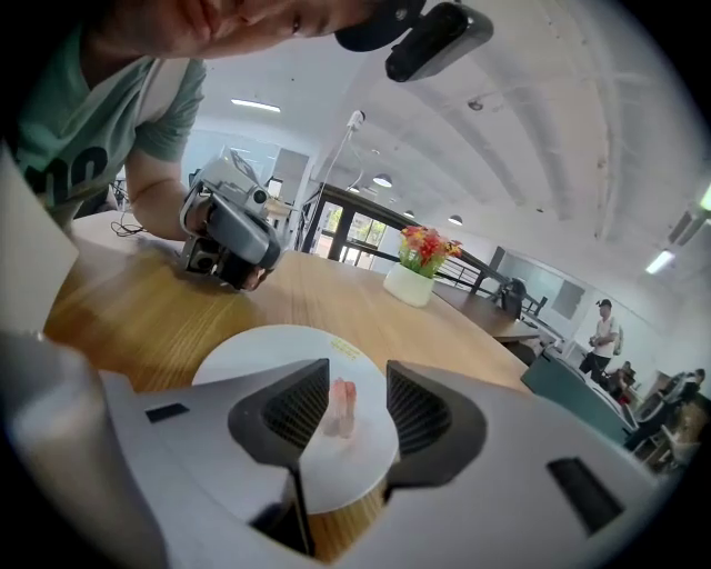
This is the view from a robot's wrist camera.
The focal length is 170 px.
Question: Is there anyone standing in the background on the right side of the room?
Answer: Yes, there is.

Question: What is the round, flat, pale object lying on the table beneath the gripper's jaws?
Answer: It is a plate.

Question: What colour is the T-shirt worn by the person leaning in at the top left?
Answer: Light green

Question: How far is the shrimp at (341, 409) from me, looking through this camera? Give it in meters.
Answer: 0.116 m

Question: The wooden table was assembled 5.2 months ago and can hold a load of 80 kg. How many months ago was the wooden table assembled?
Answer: The wooden table was assembled 5.2 months ago.

